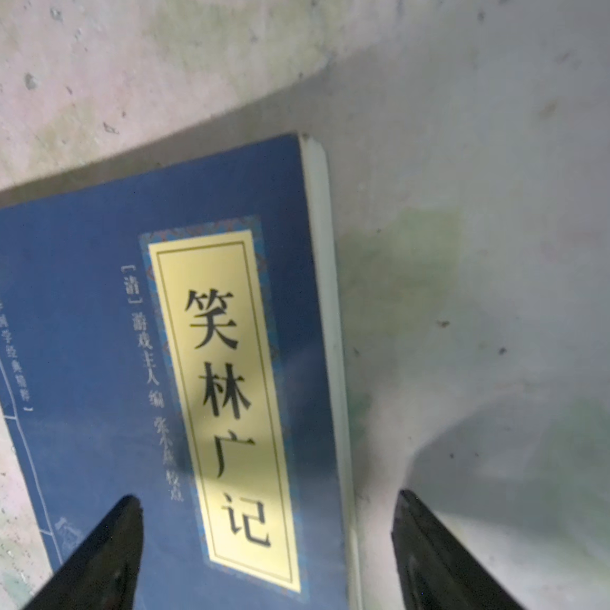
the book at x=153, y=288 sideways correction: left 0.027 m
fingertip plane to the book at x=153, y=288: 0.025 m
